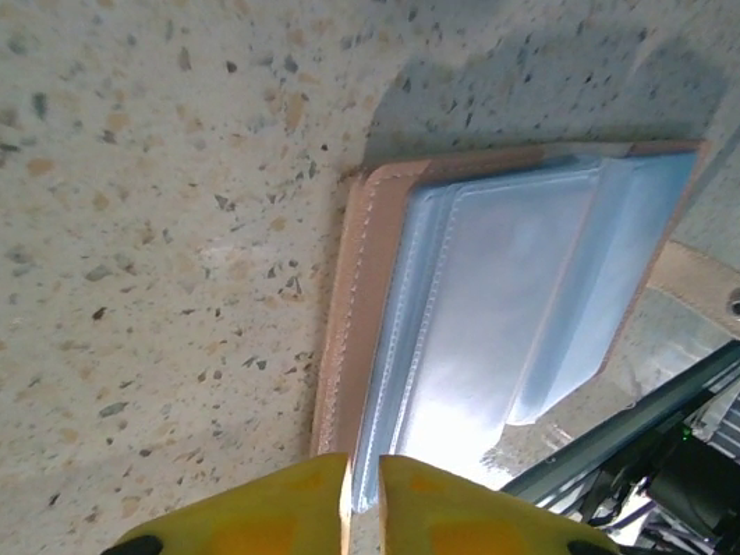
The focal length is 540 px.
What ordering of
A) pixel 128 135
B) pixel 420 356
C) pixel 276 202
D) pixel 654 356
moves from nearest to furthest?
pixel 128 135
pixel 276 202
pixel 420 356
pixel 654 356

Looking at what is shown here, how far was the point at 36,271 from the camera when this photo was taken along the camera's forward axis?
0.241 ft

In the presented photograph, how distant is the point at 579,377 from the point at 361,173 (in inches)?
5.97

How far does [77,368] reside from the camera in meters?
0.084

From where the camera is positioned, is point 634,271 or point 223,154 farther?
point 634,271

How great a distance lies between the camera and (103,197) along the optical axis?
7.5 cm

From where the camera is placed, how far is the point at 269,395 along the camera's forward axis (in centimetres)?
11.7

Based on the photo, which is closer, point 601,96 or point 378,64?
point 378,64

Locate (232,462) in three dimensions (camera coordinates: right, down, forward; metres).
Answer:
(-0.031, 0.041, 0.119)

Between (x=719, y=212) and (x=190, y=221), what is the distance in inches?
10.60

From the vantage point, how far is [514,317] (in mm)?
146

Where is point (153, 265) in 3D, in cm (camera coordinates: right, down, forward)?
(-3.4, -0.2, 8.5)

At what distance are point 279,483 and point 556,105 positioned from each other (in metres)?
0.109

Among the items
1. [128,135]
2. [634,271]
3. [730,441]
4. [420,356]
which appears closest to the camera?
[128,135]

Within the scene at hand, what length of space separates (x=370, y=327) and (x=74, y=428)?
0.192 feet

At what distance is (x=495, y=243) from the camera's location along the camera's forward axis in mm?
124

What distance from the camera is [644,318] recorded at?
0.269m

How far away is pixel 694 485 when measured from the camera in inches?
15.95

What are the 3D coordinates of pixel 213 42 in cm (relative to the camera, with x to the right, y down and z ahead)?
(-2.2, -3.3, 7.5)

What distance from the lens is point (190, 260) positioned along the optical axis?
8.8 centimetres

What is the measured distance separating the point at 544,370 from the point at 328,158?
0.116 m

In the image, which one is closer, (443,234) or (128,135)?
(128,135)

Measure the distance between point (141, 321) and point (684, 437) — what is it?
46.2 centimetres
